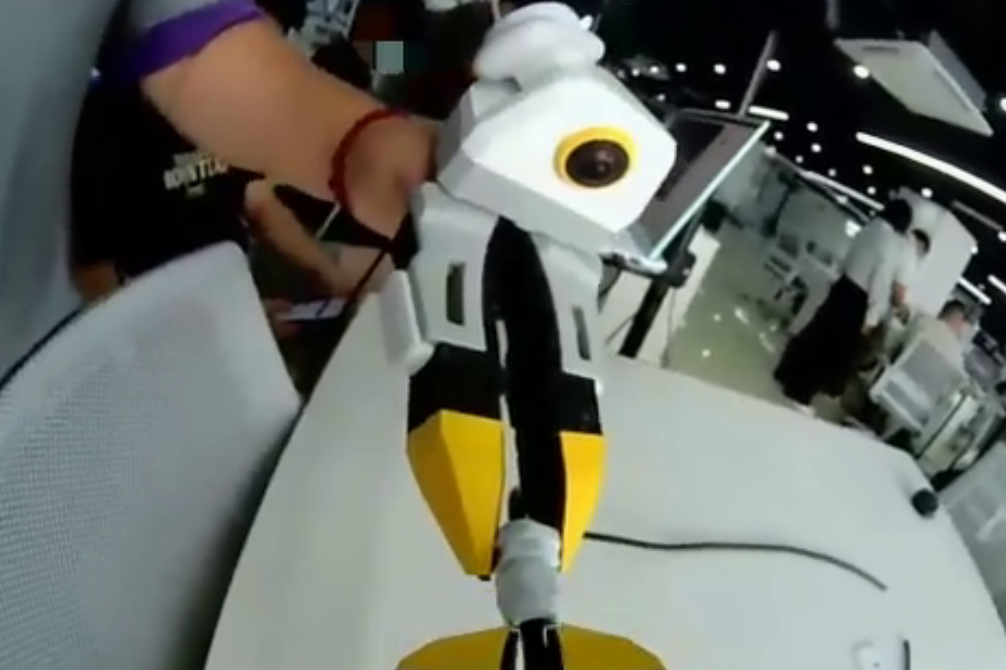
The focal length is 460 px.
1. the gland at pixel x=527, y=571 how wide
Around 1.8 centimetres, I'd say.
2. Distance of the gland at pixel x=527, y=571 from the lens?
Roughly 11.8 centimetres.
